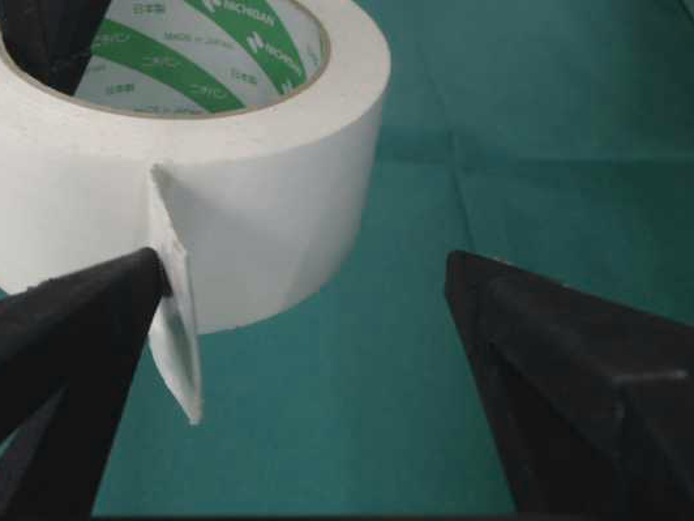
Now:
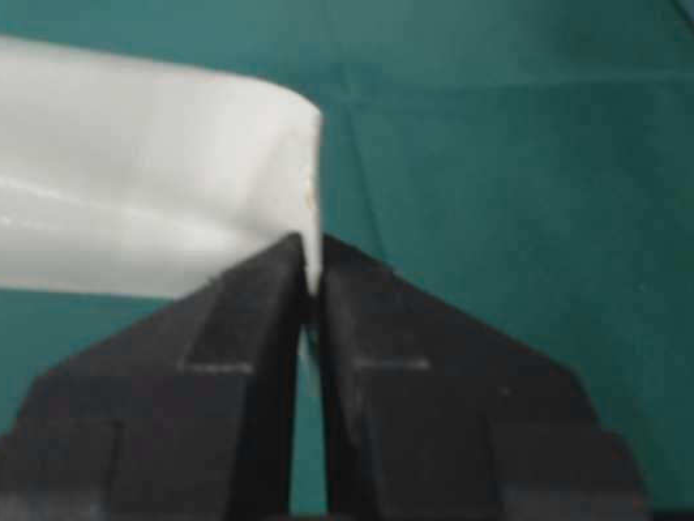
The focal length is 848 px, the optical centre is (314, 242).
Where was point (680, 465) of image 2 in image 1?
out of view
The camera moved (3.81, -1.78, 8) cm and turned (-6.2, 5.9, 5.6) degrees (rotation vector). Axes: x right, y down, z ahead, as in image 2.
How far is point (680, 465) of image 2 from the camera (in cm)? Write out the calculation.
In image 1: out of view, so can't triangulate
Estimated depth ≈ 20.3 cm
